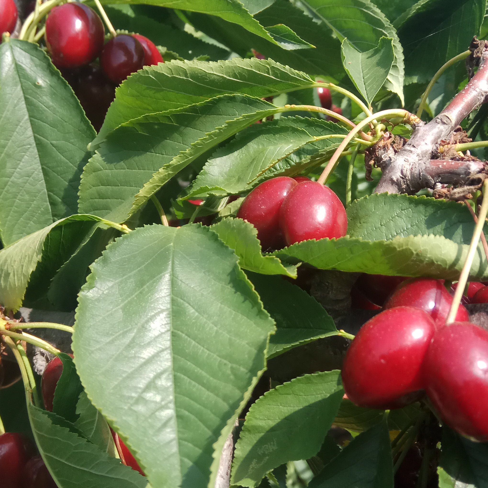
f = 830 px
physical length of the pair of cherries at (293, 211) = 3 centimetres
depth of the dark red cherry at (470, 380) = 18 centimetres
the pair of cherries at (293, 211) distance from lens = 22 centimetres
